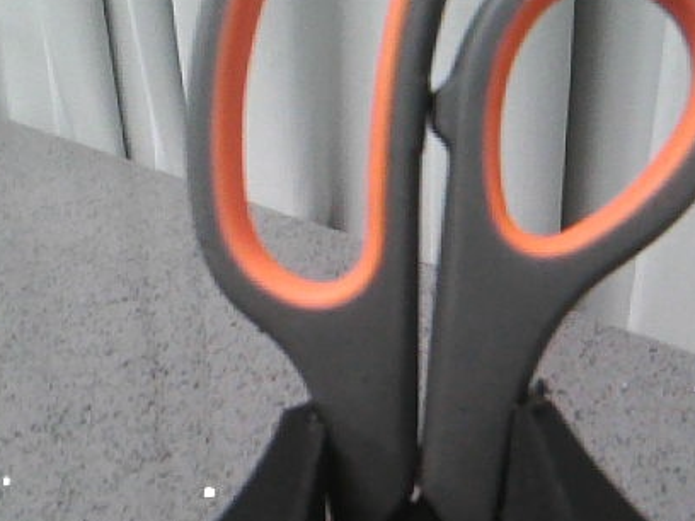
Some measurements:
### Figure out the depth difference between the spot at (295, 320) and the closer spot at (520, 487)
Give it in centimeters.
2.1 cm

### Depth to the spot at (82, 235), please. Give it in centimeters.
48.1 cm

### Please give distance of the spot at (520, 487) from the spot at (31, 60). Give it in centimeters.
64.2 cm

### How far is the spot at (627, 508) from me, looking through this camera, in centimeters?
8.3 cm

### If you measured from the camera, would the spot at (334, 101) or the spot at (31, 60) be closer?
the spot at (334, 101)

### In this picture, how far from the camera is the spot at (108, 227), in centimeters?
49.1 cm

